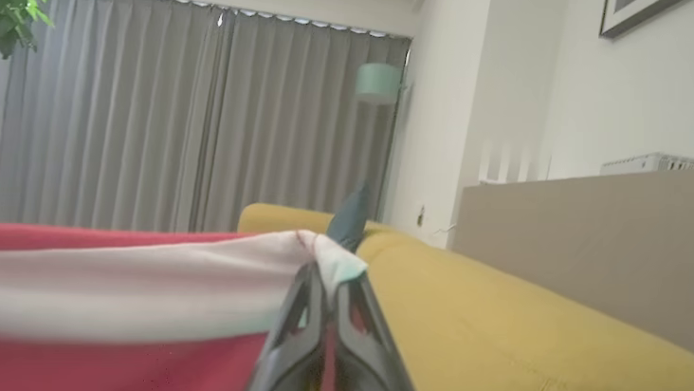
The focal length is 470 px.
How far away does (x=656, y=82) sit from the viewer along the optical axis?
117.6 centimetres

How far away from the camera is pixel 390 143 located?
3.726 meters

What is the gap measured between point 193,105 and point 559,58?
270.2 centimetres

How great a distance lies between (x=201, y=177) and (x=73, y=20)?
155.0cm

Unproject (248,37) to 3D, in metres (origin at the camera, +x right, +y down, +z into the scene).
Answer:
(-0.760, -1.211, 3.689)

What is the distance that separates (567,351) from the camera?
1.406ft

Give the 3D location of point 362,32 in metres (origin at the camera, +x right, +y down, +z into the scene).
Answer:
(0.116, -1.246, 3.735)

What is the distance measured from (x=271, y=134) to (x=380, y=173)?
0.902 meters

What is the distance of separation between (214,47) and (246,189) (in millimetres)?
1103

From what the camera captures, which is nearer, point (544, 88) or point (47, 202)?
point (544, 88)

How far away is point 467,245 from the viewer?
154.4 centimetres

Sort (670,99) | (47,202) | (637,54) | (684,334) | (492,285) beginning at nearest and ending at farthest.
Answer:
(684,334), (492,285), (670,99), (637,54), (47,202)

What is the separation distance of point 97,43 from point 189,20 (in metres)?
0.730

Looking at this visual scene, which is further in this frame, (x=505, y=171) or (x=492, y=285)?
(x=505, y=171)

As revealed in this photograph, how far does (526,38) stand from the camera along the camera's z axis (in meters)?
1.747

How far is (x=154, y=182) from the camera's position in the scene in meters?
3.574

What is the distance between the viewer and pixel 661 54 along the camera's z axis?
3.868 feet

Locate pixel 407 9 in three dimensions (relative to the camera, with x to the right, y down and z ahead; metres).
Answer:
(0.454, -1.413, 3.719)

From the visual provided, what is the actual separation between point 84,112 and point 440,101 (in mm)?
2782

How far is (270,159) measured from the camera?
12.014ft

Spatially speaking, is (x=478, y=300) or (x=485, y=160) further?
(x=485, y=160)

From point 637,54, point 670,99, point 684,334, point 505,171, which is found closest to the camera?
point 684,334

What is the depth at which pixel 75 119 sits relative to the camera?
140.20 inches
